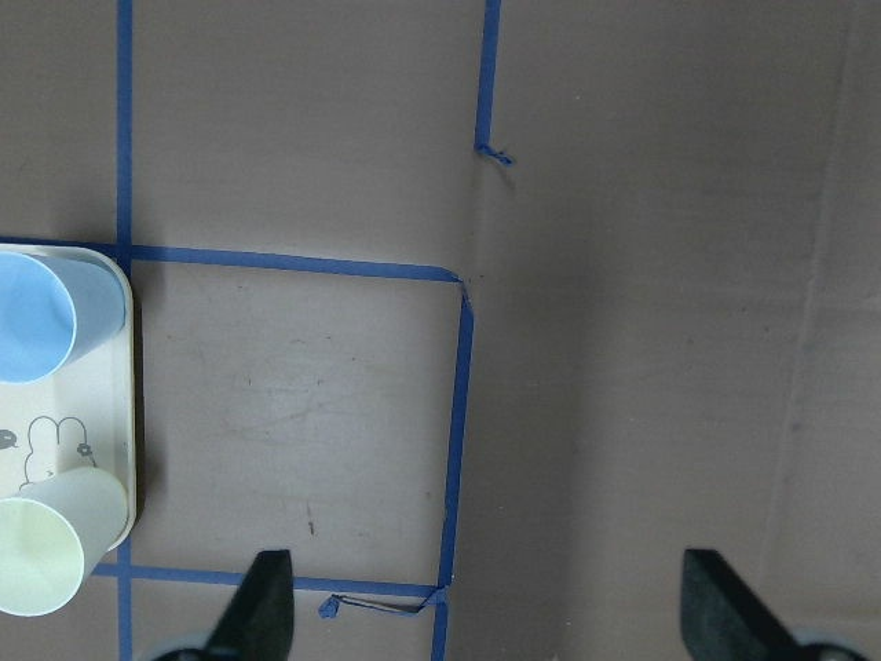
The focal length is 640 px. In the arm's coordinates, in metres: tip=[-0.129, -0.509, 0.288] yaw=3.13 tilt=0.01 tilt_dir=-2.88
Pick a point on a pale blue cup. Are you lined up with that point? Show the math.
Pale blue cup: at (52, 327)
Where the gripper would land: (458, 368)
Offset right in the image ~ -0.280 m
Offset up in the image ~ 0.039 m
Image right, in the arm's axes = (cos(yaw), sin(yaw)) = (cos(3.13), sin(3.13)) = (-1.000, 0.012)
Image up, in the arm's axes = (-sin(yaw), cos(yaw)) = (-0.012, -1.000)
Move = offset right * image right + offset up * image up = -0.280 * (-1.000, 0.012) + 0.039 * (-0.012, -1.000) = (0.280, -0.042) m
Goal = tip + move = (-0.129, -0.509) + (0.280, -0.042) = (0.151, -0.551) m
Distance to move = sqrt(0.280**2 + (-0.042)**2) = 0.283 m
Lined up (within 0.02 m)? 0.283 >= 0.02, so no
